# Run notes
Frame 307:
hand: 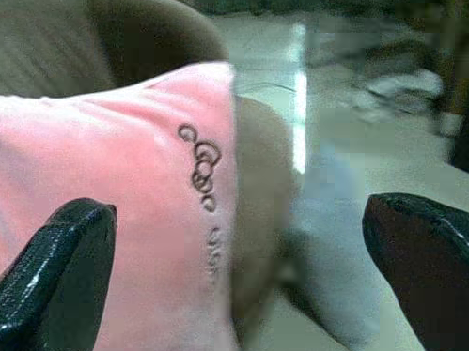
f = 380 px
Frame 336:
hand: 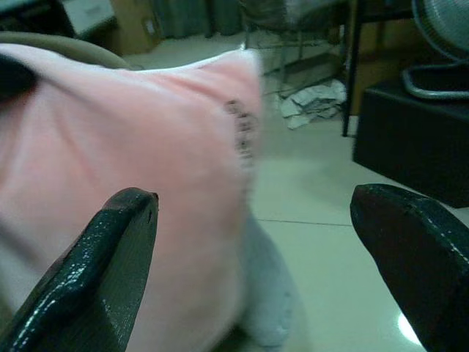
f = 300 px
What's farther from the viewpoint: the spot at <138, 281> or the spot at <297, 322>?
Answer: spot at <297, 322>
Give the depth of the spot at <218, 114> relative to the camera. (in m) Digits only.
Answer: 0.250
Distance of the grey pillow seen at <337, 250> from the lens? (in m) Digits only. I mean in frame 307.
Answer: 0.708
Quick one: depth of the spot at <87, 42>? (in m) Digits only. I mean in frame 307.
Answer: 0.907
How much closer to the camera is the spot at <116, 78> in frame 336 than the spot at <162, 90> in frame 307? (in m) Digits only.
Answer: 0.072
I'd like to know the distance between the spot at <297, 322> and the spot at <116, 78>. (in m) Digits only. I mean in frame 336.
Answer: 0.734
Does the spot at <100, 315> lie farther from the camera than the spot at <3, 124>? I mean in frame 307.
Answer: No.
